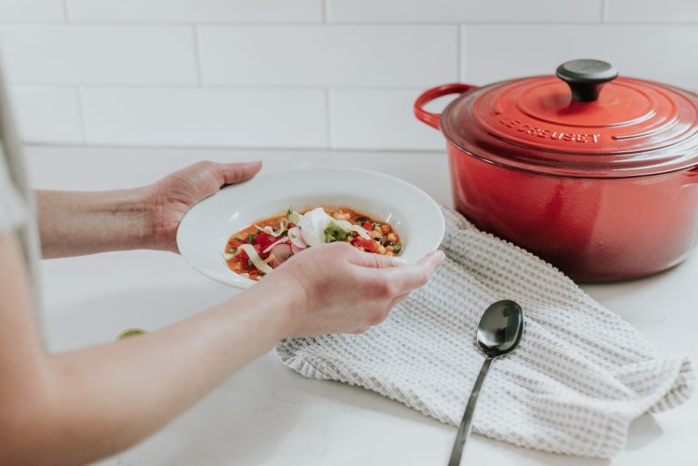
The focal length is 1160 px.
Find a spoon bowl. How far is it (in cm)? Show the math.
Pixel: (500, 328)
Opposite edges: (487, 356), (513, 301)
Size in the image = sqrt((513 - 487)^2 + (356 - 301)^2) = 61 px
Real size: about 5.4 cm
Depth = focal length * real size / size in the image = 1160 * 5.4 / 61 = 102.7 cm
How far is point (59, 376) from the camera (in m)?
0.78
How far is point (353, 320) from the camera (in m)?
0.99
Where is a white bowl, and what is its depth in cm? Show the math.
Pixel: (303, 195)
Opposite edges: (179, 226), (432, 200)
Size in the image = sqrt((432 - 179)^2 + (226 - 200)^2) = 254 px
Real size: about 25.8 cm
Depth = focal length * real size / size in the image = 1160 * 25.8 / 254 = 117.8 cm
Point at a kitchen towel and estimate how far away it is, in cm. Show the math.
Pixel: (523, 384)
Opposite edges: (284, 340), (691, 388)
Size in the image = sqrt((691 - 284)^2 + (388 - 340)^2) = 410 px
Real size: about 36.0 cm
Depth = focal length * real size / size in the image = 1160 * 36.0 / 410 = 101.9 cm
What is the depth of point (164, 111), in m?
1.49
